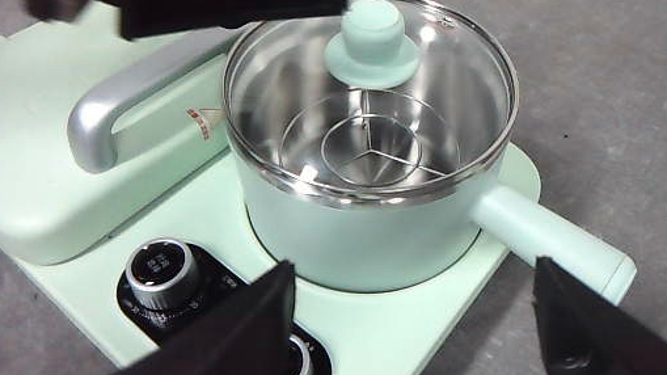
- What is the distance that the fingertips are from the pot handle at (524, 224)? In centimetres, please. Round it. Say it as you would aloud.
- Eighteen centimetres
